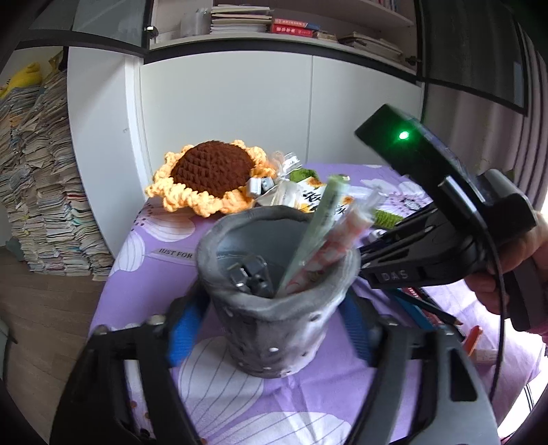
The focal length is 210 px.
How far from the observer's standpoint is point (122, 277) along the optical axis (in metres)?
0.178

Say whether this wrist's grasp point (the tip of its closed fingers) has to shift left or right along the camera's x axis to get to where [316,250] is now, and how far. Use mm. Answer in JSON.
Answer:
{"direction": "right", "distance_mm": 18}

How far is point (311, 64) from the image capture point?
19.56 inches

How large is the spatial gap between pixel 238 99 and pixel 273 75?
0.127 metres

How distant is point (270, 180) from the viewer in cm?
27.0

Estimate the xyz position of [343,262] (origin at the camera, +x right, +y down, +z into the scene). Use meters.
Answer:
(0.028, 0.016, 0.082)

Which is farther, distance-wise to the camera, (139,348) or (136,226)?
(136,226)

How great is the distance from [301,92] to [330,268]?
628mm

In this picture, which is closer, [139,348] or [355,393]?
[139,348]

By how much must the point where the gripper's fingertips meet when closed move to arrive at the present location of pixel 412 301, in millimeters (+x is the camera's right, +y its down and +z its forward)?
(128, 37, 26)

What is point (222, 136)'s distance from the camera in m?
0.576

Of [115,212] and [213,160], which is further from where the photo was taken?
[115,212]

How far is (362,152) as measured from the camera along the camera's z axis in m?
0.716

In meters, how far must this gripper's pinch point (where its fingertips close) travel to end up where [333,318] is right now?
0.074

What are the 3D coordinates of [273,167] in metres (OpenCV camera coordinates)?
(-0.002, -0.083, 0.304)

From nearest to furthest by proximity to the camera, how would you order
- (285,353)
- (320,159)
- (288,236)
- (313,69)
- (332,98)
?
(285,353), (288,236), (313,69), (332,98), (320,159)

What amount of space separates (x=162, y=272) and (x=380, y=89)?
82.6 cm

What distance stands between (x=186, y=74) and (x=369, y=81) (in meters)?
0.591

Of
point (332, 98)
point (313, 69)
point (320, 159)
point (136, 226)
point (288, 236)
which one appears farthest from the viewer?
point (320, 159)

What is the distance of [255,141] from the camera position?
2.003ft

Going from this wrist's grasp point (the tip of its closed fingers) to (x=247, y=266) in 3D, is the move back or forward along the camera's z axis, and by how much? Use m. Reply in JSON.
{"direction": "back", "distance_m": 0.043}

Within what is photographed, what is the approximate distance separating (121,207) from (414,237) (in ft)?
2.385

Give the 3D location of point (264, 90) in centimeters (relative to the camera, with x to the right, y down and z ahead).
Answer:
(-3.2, -38.7, 52.4)

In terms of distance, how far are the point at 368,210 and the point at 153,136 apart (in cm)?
65.0

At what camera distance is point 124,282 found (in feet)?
0.572

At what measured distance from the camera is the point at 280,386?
0.113 meters

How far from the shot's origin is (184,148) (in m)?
0.361
